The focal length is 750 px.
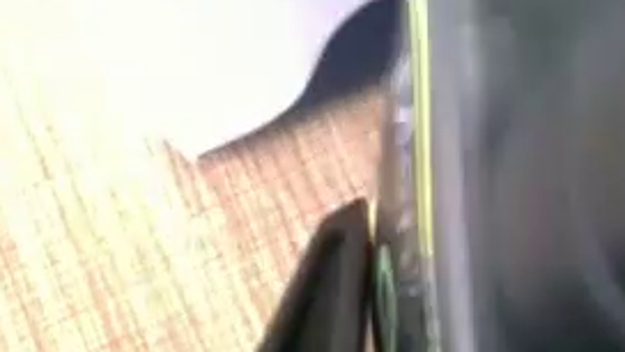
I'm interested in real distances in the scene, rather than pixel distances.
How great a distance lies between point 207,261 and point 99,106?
0.151ft

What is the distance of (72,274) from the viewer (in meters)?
0.175

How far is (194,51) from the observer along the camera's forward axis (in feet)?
0.421

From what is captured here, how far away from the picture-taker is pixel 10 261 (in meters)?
0.180

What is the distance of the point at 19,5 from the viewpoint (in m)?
0.199

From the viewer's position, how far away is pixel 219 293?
0.165 metres

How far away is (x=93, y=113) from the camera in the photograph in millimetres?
186

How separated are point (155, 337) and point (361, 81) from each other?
7.1 cm

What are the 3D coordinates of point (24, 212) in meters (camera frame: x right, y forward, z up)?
(-0.064, 0.182, -0.009)

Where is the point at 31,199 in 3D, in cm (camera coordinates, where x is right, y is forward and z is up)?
(-6.3, 18.3, -0.6)

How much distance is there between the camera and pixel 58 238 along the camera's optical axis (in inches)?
7.02

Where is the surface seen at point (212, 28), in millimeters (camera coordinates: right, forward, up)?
(-15, 125, 22)

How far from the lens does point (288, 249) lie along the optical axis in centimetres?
16.4

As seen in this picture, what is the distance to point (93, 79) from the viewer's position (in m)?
0.188

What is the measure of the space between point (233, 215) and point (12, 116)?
60 mm
